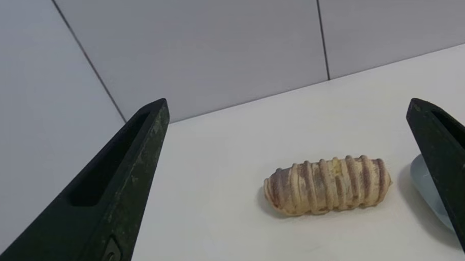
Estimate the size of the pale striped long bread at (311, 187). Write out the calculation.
Physical size ≈ 14.8 cm
Endpoints: (264, 194), (390, 177)
Size in the image = √((390 - 264)² + (194 - 177)²) = 127 px
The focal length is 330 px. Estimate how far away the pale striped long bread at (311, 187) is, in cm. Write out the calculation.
Distance = focal length · physical size / size in the image = 330 · 14.8 / 127 = 38.5 cm
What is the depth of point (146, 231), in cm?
44.6
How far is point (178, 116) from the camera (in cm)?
65.0
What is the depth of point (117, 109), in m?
0.62
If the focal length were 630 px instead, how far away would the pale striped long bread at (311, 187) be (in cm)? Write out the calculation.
Distance = focal length · physical size / size in the image = 630 · 14.8 / 127 = 73.4 cm
